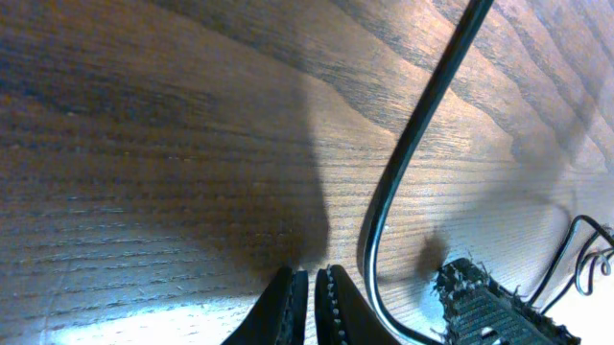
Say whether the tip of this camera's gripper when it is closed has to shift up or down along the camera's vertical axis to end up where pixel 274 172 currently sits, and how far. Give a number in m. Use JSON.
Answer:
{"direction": "up", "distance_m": 0.034}

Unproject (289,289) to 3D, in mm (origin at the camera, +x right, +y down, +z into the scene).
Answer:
(-5, 29, 79)

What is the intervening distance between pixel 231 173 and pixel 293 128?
0.69 inches

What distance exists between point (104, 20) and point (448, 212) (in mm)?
135

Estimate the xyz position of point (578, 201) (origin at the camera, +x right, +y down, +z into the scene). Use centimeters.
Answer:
(22.7, 2.4, 26.0)

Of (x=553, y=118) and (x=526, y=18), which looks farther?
(x=553, y=118)

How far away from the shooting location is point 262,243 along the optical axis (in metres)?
0.08

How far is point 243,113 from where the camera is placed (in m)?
0.07

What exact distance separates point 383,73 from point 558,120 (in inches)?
5.28

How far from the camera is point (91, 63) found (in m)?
0.05

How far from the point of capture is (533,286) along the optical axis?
31.5 cm

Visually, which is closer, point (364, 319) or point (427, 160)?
point (364, 319)

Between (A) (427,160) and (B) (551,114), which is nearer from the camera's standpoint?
(A) (427,160)

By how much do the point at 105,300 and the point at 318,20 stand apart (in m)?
0.07

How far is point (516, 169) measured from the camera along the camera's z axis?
0.515 feet

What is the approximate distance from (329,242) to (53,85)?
0.258ft

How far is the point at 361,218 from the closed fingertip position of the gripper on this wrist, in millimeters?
27

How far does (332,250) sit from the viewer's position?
103mm

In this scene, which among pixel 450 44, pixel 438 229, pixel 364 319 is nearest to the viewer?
pixel 364 319

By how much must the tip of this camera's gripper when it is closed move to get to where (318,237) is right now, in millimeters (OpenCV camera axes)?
(4, -14, 1)

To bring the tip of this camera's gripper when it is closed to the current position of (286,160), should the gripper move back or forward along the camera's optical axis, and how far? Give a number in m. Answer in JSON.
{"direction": "back", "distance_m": 0.019}

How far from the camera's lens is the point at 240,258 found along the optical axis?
3.24 inches

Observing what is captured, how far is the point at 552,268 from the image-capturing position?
1.033 ft

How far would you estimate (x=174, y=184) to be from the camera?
0.208 feet

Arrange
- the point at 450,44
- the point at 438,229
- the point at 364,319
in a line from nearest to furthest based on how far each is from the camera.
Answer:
the point at 364,319 → the point at 450,44 → the point at 438,229

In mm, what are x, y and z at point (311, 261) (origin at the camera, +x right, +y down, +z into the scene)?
(1, 28, 99)

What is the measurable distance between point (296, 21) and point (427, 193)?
0.08 m
